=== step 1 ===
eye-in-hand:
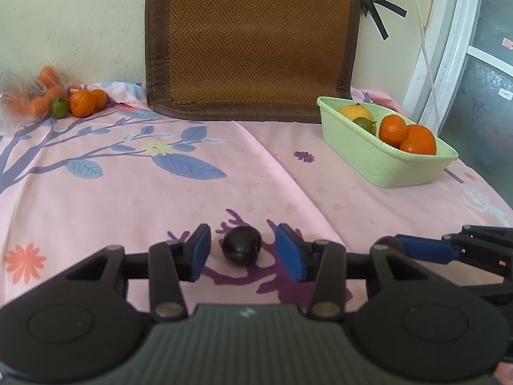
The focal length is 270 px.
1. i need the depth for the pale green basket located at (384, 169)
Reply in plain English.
Judging by eye, the pale green basket located at (384, 169) is 251 mm from the camera.
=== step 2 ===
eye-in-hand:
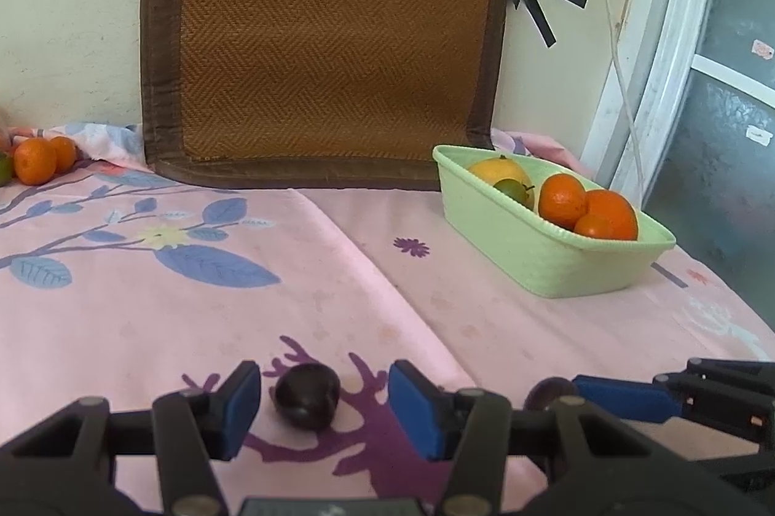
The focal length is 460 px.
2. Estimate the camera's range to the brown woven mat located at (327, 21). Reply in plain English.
The distance from the camera to the brown woven mat located at (327, 21) is 385 mm.
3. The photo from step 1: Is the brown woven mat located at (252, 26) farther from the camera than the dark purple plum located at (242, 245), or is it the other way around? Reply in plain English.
Out of the brown woven mat located at (252, 26) and the dark purple plum located at (242, 245), the one further from the camera is the brown woven mat.
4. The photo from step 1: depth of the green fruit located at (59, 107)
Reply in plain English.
The camera is separated from the green fruit located at (59, 107) by 278 mm.
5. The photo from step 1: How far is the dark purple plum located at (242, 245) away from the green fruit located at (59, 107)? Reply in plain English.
Measured point to point, the dark purple plum located at (242, 245) and the green fruit located at (59, 107) are 300 mm apart.
